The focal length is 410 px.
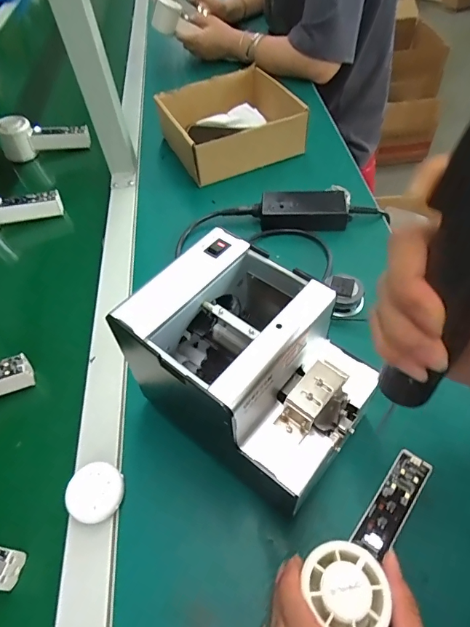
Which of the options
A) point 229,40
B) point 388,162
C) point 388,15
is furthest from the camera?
point 388,162

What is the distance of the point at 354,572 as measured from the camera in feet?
0.883

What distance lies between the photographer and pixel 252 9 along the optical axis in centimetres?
111.9

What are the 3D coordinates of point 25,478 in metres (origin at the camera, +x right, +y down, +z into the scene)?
(-0.244, 0.192, 0.474)

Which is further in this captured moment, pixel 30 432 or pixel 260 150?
pixel 260 150

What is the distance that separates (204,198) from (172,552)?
0.479m

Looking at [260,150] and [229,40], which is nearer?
[260,150]

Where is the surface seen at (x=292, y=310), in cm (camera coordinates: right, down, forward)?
(4.2, -0.2, 29.8)

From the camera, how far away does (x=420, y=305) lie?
203 millimetres

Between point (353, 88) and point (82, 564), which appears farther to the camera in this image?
point (353, 88)

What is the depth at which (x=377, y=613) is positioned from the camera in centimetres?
25.6

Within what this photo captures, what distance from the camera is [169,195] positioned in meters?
0.656

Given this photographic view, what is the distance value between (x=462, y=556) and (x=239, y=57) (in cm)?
100.5

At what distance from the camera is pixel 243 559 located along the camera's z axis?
0.335 meters

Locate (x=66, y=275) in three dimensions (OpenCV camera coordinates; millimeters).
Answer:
(-394, -89, 953)

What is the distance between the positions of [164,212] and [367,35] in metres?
0.570

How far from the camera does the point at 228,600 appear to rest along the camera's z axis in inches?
12.42

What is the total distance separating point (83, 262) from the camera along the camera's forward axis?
94.4 centimetres

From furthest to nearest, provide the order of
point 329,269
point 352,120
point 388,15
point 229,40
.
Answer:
point 352,120 → point 229,40 → point 388,15 → point 329,269

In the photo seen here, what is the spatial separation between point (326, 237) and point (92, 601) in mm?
471

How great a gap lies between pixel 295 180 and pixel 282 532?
0.536 meters

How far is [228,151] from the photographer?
2.088 feet

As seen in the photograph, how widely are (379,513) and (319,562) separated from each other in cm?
6.5
